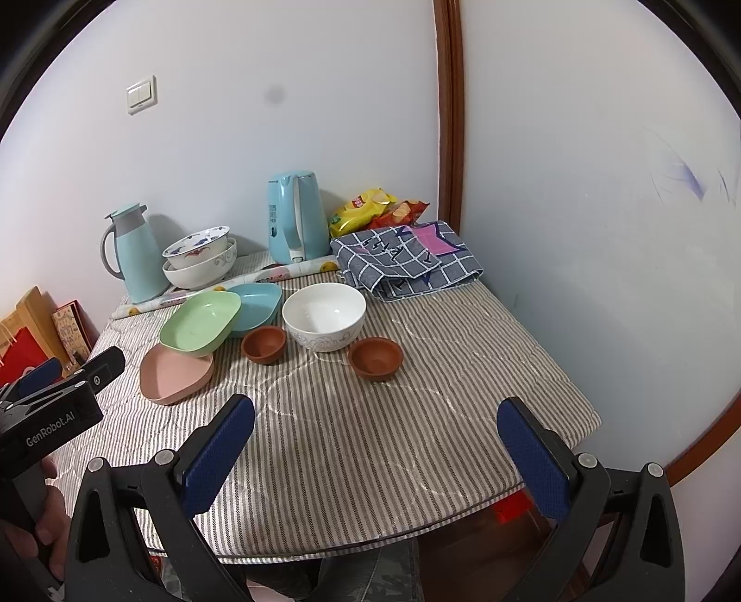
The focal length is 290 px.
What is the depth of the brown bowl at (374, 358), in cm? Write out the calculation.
Actual span ≈ 7.1 cm
Opposite edges: (349, 359), (402, 359)
Span in pixels = 402 - 349 = 53 px
Depth = focal length · actual span / span in pixels = 290 · 7.1 / 53 = 38.8 cm
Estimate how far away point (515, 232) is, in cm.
56.9
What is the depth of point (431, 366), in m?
0.39
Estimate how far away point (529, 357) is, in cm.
39.7
